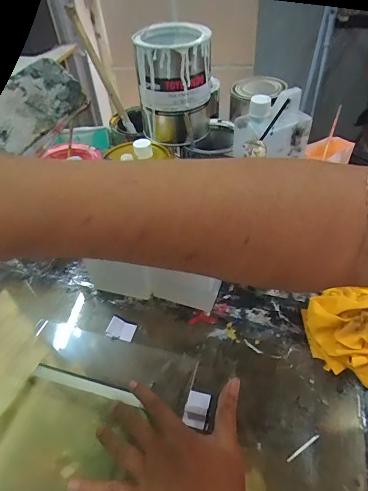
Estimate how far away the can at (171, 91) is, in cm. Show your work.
Edges: (174, 21), (174, 146)
Actual size: about 18.6 cm
Apparent size = 146 - 21 = 125 px
Focal length: about 340 px
Distance from the camera = focal length * actual size / apparent size = 340 * 18.6 / 125 = 50.6 cm
